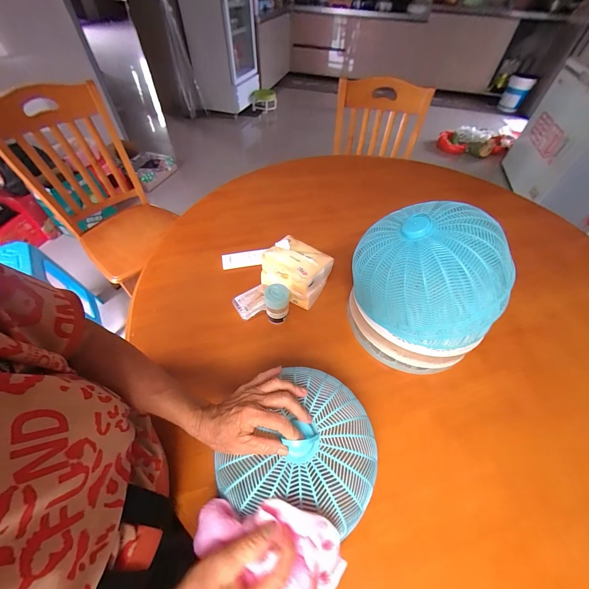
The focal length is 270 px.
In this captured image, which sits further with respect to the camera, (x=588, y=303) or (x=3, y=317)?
(x=588, y=303)

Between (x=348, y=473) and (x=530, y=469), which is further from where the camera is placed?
(x=530, y=469)

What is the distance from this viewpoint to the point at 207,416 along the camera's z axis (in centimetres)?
33.3

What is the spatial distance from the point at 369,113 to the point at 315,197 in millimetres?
761

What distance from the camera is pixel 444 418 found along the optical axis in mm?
450

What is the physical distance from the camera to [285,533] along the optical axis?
276 mm

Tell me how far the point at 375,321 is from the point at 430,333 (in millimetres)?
87

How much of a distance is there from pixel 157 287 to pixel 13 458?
0.47 metres

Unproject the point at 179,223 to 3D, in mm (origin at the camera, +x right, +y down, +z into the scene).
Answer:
(-340, -208, 786)

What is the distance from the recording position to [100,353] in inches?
12.63

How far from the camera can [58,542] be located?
194 millimetres

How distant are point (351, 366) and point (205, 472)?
0.29m

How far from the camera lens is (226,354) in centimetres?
52.3

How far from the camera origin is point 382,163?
0.92 metres

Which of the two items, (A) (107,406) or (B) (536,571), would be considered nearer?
(A) (107,406)

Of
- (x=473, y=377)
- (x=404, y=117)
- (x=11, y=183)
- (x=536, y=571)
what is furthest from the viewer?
(x=11, y=183)

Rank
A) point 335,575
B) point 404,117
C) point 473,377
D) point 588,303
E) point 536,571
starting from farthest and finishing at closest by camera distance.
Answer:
point 404,117 > point 588,303 > point 473,377 > point 536,571 > point 335,575

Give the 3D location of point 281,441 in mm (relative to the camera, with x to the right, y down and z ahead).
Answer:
(-16, 181, 328)

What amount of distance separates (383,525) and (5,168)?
2.21 metres

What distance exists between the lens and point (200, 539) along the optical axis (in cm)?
29.6

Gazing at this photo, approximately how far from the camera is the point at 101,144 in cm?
119.4

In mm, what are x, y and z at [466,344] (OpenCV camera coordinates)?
(275, 80, 426)

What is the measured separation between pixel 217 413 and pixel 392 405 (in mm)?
301
